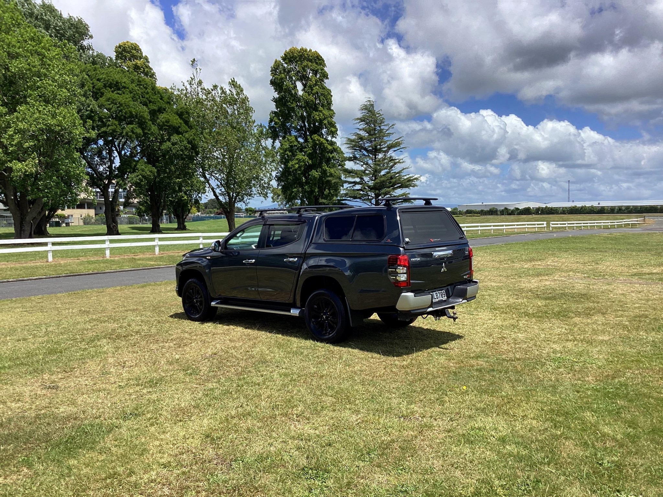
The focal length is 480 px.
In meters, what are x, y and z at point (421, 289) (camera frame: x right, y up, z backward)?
(1.20, -0.54, -6.47)

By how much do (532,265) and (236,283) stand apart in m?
12.5

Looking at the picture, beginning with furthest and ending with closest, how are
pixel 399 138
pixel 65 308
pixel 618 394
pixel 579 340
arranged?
pixel 399 138 > pixel 65 308 > pixel 579 340 > pixel 618 394

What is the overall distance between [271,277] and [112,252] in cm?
2127

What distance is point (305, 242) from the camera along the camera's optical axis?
7.53m

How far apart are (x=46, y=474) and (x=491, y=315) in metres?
7.39

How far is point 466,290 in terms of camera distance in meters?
7.01

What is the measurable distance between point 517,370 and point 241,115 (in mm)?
39972

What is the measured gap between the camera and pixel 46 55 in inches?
1094

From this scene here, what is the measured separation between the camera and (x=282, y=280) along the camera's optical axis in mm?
7656

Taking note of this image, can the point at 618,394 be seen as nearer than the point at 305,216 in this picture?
Yes

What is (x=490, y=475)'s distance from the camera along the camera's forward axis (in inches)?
134

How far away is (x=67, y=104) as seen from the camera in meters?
29.8

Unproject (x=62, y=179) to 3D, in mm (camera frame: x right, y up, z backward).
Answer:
(-16591, 4260, -29828)

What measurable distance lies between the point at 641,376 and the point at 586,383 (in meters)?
0.73

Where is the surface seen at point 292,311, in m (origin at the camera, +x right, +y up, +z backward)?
(-0.61, -0.98, -7.48)

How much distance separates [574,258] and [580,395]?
16.9m

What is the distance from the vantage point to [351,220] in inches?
284

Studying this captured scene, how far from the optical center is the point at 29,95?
26.5 metres

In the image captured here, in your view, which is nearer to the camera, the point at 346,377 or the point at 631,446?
the point at 631,446

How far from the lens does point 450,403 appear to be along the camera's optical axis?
4.70 meters

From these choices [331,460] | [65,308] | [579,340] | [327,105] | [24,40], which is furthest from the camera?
[327,105]

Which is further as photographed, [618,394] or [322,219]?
[322,219]
